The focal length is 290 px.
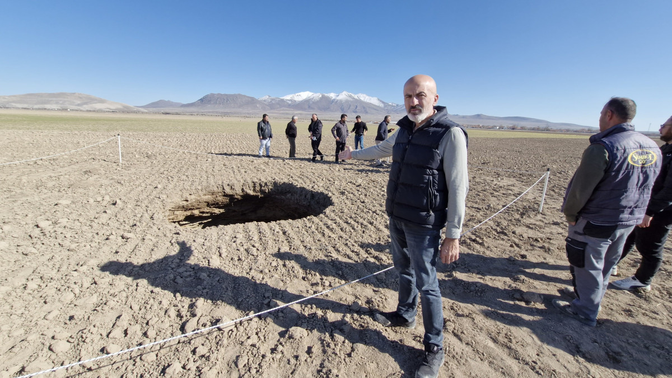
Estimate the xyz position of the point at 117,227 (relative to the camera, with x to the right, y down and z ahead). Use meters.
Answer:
(-3.44, 0.61, 4.55)

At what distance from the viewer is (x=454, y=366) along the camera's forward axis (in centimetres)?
231

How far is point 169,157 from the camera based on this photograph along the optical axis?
34.9ft

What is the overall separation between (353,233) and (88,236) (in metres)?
3.93

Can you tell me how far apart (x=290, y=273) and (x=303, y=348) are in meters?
1.21

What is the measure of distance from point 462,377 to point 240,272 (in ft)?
8.45

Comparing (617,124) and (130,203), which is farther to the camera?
(130,203)

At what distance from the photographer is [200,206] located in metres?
6.98

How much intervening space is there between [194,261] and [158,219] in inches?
68.5

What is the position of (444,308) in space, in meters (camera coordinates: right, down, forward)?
(1.13, 1.24, 3.00)

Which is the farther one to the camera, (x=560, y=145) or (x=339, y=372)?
(x=560, y=145)

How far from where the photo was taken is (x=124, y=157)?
408 inches

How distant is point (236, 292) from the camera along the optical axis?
320cm

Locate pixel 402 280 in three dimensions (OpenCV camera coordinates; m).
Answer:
(0.59, 0.80, 2.54)

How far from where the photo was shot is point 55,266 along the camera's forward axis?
11.5 feet

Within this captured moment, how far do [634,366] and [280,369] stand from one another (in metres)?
2.82

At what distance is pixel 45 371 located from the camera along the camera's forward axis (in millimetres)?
2162

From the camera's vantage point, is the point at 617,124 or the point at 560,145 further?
the point at 560,145

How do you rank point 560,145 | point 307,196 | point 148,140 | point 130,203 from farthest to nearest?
point 560,145
point 148,140
point 307,196
point 130,203

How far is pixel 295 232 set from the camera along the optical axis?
15.4 feet

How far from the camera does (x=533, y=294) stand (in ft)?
10.5

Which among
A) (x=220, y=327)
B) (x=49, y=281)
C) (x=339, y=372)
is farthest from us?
(x=49, y=281)

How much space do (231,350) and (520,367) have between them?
2360 millimetres
